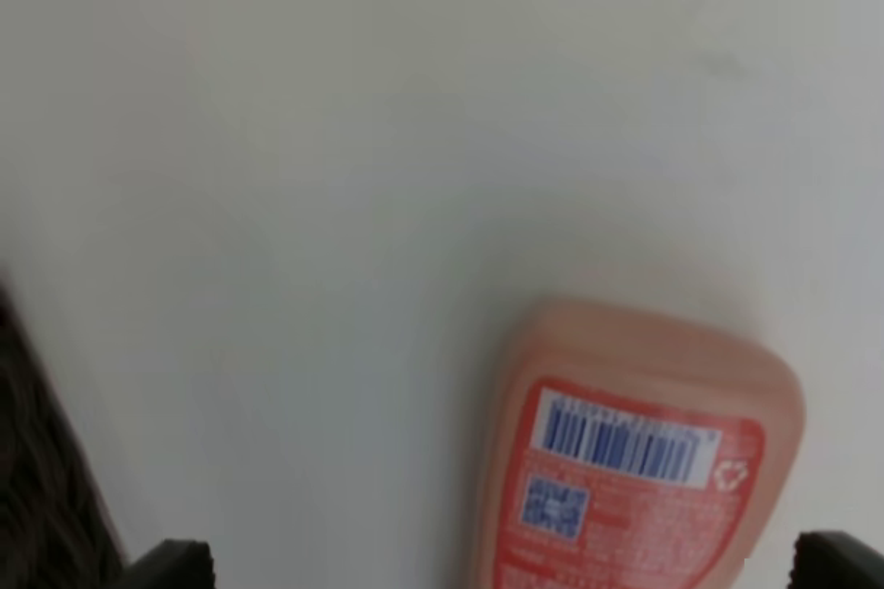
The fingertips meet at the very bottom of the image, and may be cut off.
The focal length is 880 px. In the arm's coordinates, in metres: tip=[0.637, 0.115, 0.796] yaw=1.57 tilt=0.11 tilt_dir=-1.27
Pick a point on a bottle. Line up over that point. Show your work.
Bottle: at (625, 509)
Going straight down, the gripper lands at: (516, 405)
Error right in the image ≈ 0.021 m
Error up in the image ≈ -0.014 m
Image right, in the arm's axes = (cos(yaw), sin(yaw)) = (cos(1.57), sin(1.57)) = (0.001, 1.000)
Image up, in the arm's axes = (-sin(yaw), cos(yaw)) = (-1.000, 0.001)
Move = error right · image right + error up · image up = 0.021 · (0.001, 1.000) + (-0.014) · (-1.000, 0.001) = (0.014, 0.021) m
New position = tip + move = (0.637, 0.115) + (0.014, 0.021) = (0.651, 0.136) m
Distance to move = √(0.014² + 0.021²) = 0.025 m
Already lined up (within 0.02 m)? 0.025 ≥ 0.02, so no
